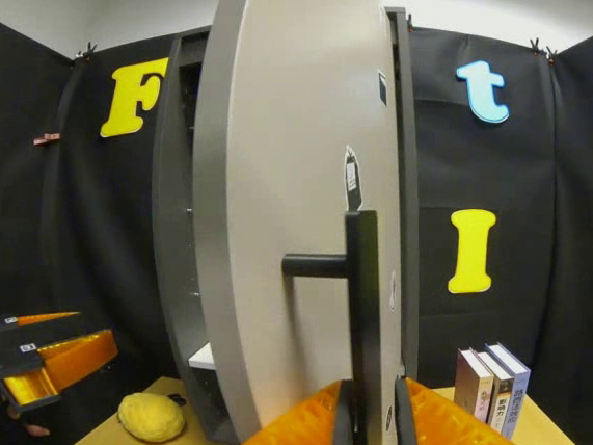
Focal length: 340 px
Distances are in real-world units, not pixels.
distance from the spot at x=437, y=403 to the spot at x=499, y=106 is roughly 113.5 cm
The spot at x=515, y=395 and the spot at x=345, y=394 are 55.7 cm apart.
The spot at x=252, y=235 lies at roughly 11.3 cm from the camera.
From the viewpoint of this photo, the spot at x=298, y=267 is 12.9 cm away.
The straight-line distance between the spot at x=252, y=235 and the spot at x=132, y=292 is 97.7 cm.
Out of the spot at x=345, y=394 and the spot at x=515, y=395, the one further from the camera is the spot at x=515, y=395.
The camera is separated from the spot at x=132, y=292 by 92.1 cm.
